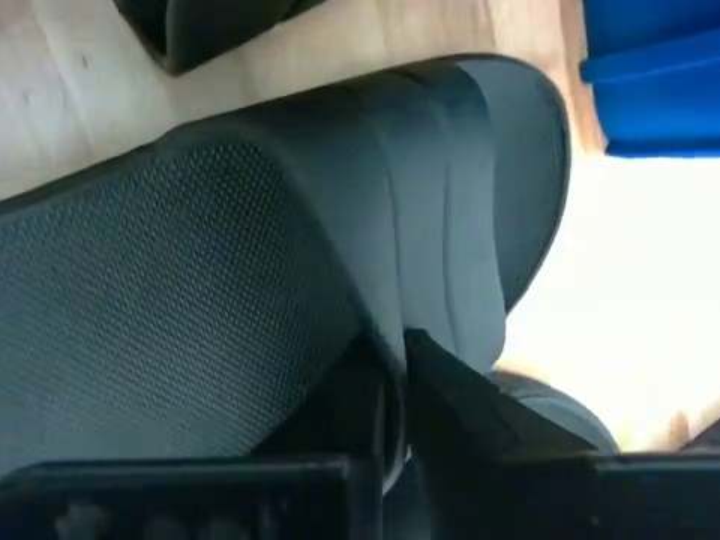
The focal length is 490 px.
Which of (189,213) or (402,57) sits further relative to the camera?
(402,57)

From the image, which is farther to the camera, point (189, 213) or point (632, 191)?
point (632, 191)

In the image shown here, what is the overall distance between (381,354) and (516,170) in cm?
9.9

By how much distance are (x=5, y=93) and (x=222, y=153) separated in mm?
57

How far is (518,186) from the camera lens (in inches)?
6.49

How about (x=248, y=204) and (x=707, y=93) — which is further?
(x=707, y=93)

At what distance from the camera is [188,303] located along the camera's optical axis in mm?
115

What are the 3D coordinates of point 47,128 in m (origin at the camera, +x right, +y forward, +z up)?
(-0.077, 0.118, 0.035)

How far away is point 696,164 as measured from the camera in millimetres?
224

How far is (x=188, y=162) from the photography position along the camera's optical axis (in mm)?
107

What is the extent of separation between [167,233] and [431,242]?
0.064m

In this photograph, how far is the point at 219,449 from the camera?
12.5 cm

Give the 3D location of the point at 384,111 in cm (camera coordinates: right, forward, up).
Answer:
(0.6, 11.1, 3.6)

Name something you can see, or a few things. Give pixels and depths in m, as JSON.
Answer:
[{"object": "black slide", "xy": [254, 257], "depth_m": 0.115}]

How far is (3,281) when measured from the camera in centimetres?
10.4

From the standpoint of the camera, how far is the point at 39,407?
0.109 metres

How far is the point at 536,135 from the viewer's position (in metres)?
0.164

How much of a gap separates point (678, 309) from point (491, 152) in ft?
0.513
